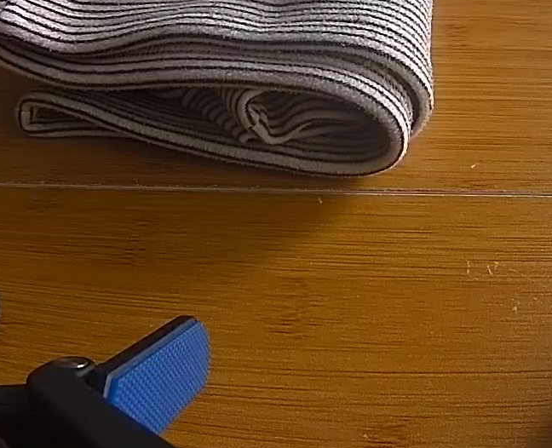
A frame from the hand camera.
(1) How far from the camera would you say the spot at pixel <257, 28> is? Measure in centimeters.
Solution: Somewhere near 19 cm.
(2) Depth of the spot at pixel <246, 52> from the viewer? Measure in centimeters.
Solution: 19 cm.
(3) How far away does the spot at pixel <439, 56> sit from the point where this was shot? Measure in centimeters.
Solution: That's 25 cm.
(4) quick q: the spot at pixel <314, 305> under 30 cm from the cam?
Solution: yes
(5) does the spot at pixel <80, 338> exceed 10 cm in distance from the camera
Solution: yes
